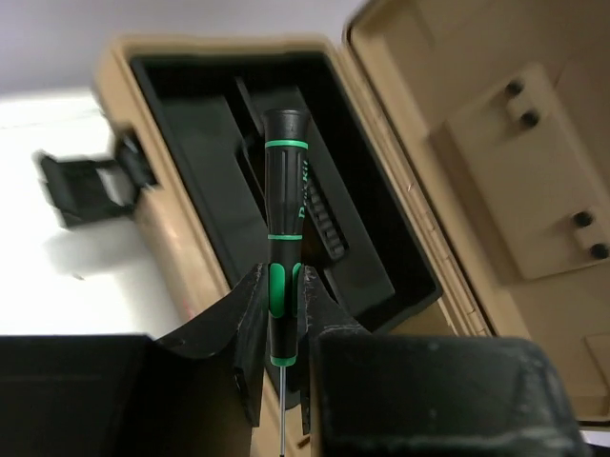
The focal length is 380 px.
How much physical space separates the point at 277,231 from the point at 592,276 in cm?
33.0

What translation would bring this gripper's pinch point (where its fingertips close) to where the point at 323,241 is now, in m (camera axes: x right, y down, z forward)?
(0.026, -0.009, 0.154)

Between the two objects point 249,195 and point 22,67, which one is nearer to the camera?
point 249,195

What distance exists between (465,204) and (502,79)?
4.79 inches

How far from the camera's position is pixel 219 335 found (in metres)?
0.08

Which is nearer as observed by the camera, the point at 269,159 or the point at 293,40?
the point at 269,159

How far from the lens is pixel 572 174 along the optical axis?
299 millimetres

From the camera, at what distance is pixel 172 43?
0.28m

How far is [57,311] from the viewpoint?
1.125 feet

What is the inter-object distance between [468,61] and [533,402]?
1.219ft

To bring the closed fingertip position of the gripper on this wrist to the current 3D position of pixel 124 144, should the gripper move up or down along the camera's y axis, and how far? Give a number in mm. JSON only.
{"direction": "up", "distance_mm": 79}

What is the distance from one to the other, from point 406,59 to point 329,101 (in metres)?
0.09

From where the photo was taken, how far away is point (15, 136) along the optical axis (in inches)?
14.57

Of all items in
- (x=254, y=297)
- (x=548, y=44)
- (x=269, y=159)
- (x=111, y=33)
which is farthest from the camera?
(x=111, y=33)

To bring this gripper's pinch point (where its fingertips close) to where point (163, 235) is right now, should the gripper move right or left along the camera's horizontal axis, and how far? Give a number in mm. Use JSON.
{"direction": "left", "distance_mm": 83}

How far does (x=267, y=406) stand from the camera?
0.799 ft

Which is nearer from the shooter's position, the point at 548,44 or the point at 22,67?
the point at 548,44

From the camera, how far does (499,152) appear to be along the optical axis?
1.093 ft

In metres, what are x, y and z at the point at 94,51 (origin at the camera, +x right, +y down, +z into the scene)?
(-0.213, -0.190, 0.389)

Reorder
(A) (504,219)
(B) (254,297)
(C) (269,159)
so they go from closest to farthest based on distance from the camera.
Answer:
(B) (254,297) < (C) (269,159) < (A) (504,219)

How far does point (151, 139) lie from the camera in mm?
258

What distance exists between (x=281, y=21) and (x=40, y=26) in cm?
24.9

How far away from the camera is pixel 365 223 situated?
0.40 metres

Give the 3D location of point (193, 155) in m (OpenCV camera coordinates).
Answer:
(-0.090, -0.066, 0.321)

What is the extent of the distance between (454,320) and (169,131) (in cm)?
31.2

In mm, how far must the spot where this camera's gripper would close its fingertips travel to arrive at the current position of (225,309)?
55

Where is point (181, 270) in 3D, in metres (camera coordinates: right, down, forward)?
(-0.076, 0.025, 0.244)
